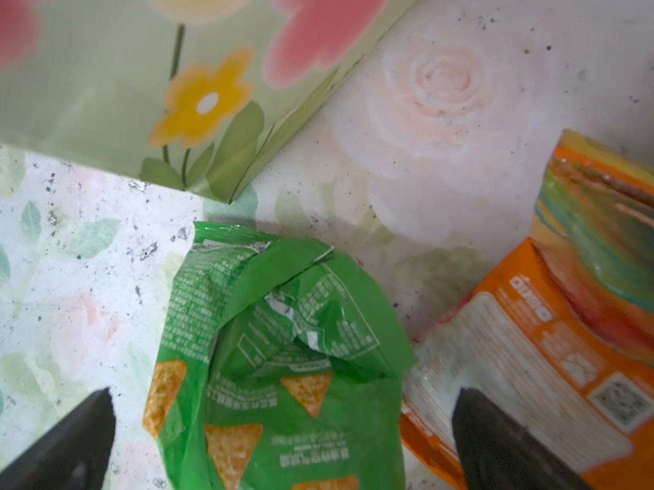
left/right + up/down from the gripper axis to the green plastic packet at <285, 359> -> Right 2 millimeters; down 20 millimeters.
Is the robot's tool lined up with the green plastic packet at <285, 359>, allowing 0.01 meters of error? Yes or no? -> No.
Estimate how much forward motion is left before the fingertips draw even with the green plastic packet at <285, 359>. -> 34 millimeters.
